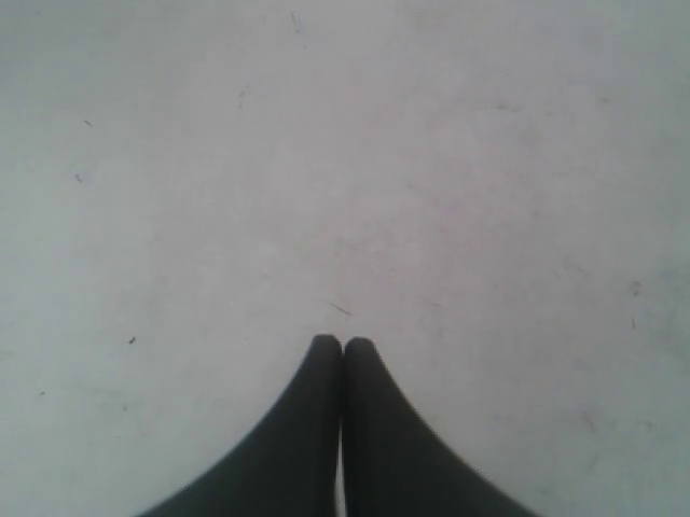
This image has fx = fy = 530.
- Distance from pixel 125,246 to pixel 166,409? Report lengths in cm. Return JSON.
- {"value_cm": 6.4}
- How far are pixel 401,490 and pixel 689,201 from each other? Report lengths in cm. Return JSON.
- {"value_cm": 18.2}
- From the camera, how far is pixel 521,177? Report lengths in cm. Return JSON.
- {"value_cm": 20.0}
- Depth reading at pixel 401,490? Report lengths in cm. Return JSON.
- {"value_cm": 6.5}
